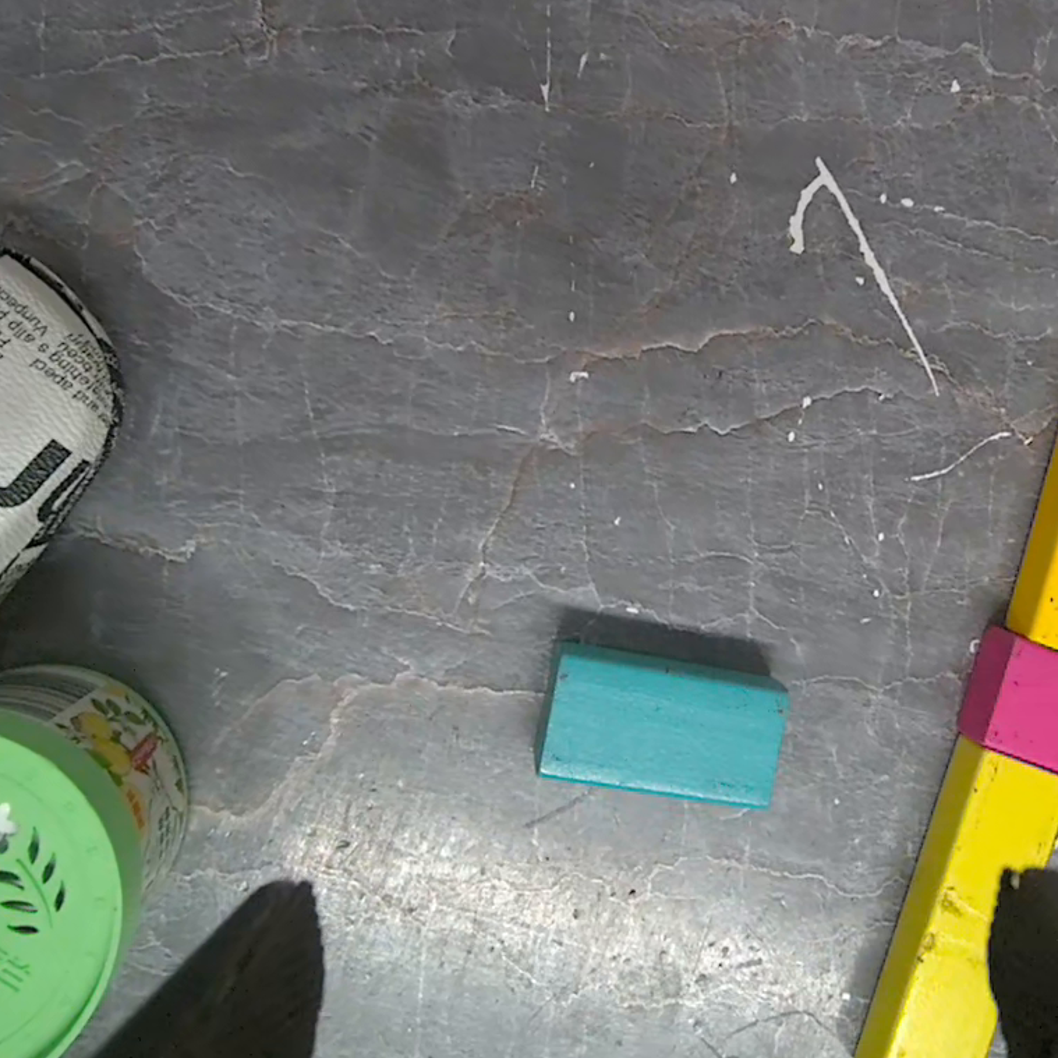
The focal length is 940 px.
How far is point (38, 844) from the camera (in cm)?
17.3
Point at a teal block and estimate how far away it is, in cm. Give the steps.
Position in the image: (657, 724)
Edge pixels: (549, 708), (780, 747)
Size in pixels = √((780 − 549)² + (747 − 708)²) = 234 px
Physical size ≈ 5.9 cm
Distance from the camera = focal length × physical size / size in pixels = 940 × 5.9 / 234 = 23.7 cm
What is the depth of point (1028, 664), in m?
0.252
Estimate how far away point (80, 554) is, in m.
0.220
